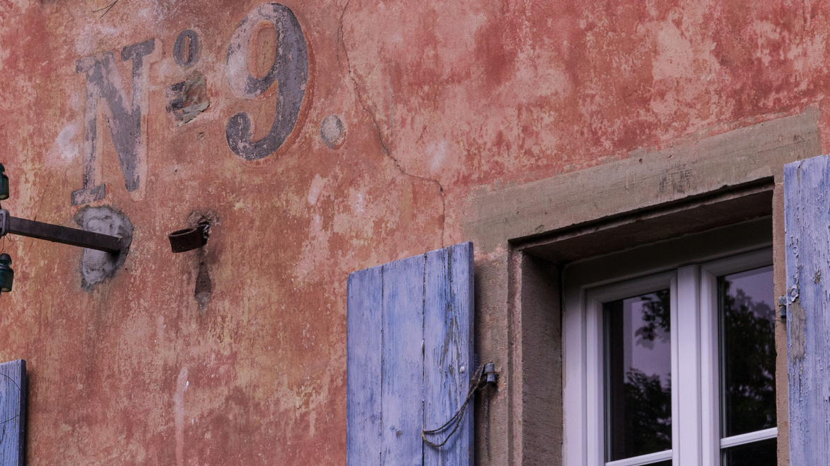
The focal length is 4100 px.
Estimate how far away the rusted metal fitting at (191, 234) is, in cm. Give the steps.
Opposite edges: (169, 243), (210, 227)
Actual size ≈ 12.1 cm
Size in the image = √((210 − 169)² + (243 − 227)²) = 44 px
Distance from the camera = focal length × actual size / size in the image = 4100 × 12.1 / 44 = 1127.5 cm
